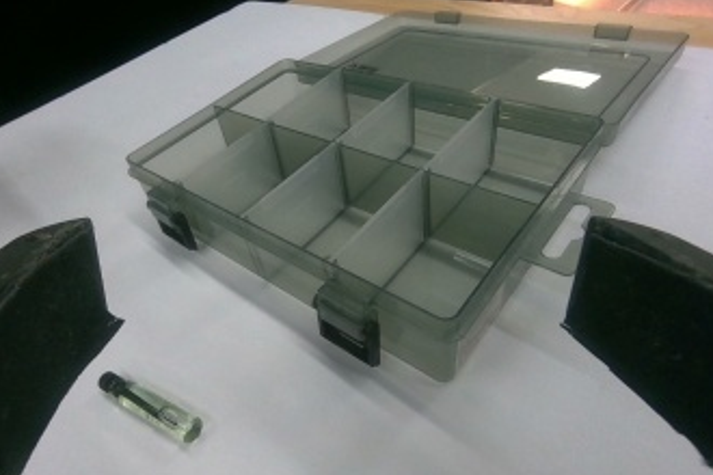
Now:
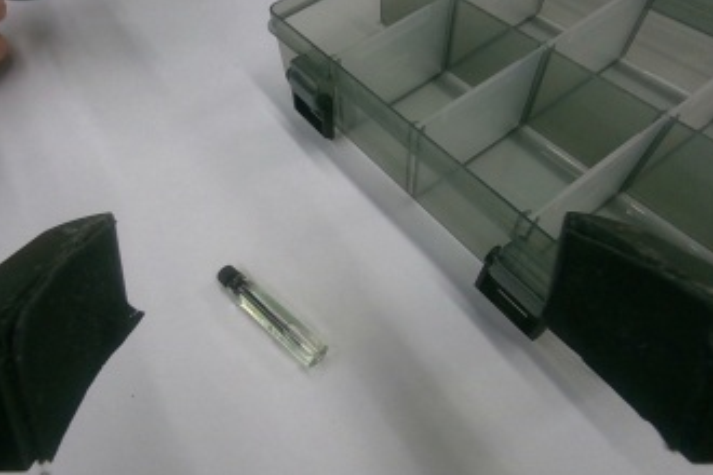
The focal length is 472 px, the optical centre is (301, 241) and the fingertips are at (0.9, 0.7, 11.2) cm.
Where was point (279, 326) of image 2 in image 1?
[156, 413]
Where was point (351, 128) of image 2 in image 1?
[211, 238]
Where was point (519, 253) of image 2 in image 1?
[335, 293]
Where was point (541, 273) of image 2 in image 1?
[355, 304]
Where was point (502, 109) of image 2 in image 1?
[321, 194]
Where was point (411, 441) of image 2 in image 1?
out of view
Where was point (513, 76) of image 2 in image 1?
[316, 168]
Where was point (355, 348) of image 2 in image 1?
[228, 416]
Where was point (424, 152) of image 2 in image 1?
[254, 236]
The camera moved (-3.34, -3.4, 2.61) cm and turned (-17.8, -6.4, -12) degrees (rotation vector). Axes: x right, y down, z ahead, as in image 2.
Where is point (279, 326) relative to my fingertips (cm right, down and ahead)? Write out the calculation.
Match in image 1: (156, 413)
Lens distortion: small
Without the rotation = (156, 413) rotated by (17.8, 6.4, 12) degrees = (203, 232)
Shift in y = 232 − 326 = -94 px
Pixels from centre = 232 − 241 = -9 px
Depth = (focal length × move down − pixels from centre × move ahead) / shift = (472 × (-3.4) − (-9) × 2.61) / (-94) = (-1604.8 − (-23.49)) / (-94) = -1581.31 / (-94) = 16.8 cm
Right of the camera = (x − centre x) × depth / focal length = (279 − 301) × 16.8 / 472 = -0.8 cm
Down from the camera = (y − centre y) × depth / focal length = (326 − 241) × 16.8 / 472 = 3.0 cm
From the fingertips = (right, down, depth) − fingertips = (-0.8, 3.0, 16.8) − (0.9, 0.7, 11.2) = (-1.7, 2.3, 5.6) cm
Between the fingers? no
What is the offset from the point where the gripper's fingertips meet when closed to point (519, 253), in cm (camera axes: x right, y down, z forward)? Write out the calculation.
Match in image 1: (335, 293)
Lens distortion: small
Without the rotation = (335, 293) rotated by (17.8, 6.4, 12) degrees = (393, 157)
Shift in x = 393 − 519 = -126 px
Pixels from centre = 393 − 301 = 92 px
Depth = (focal length × move right − pixels from centre × move ahead) / shift = (472 × (-3.34) − 92 × 2.61) / (-126) = (-1576.48 − 240.12) / (-126) = -1816.6 / (-126) = 14.4 cm
Right of the camera = (x − centre x) × depth / focal length = (519 − 301) × 14.4 / 472 = 6.7 cm
Down from the camera = (y − centre y) × depth / focal length = (253 − 241) × 14.4 / 472 = 0.4 cm
From the fingertips = (right, down, depth) − fingertips = (6.7, 0.4, 14.4) − (0.9, 0.7, 11.2) = (5.8, -0.3, 3.2) cm
Between the fingers? no
